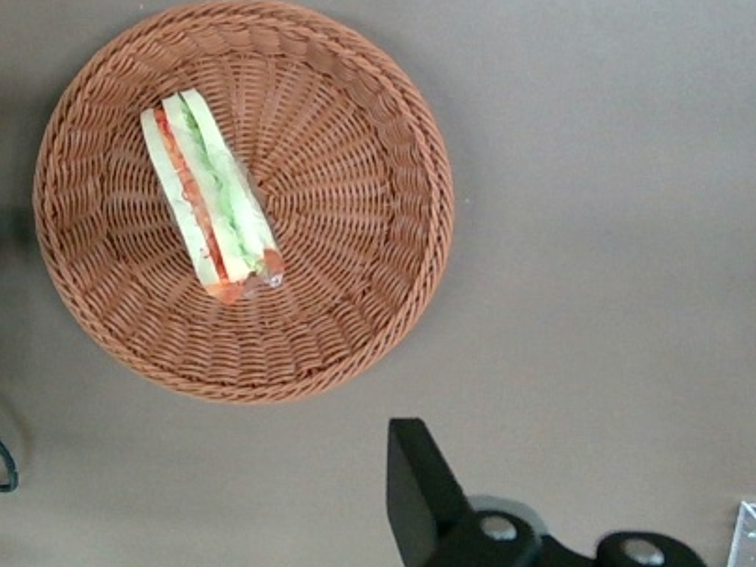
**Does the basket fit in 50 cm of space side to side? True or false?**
true

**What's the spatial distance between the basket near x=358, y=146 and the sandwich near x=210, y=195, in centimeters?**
Measured point to point, the basket and the sandwich are 12.7 cm apart.

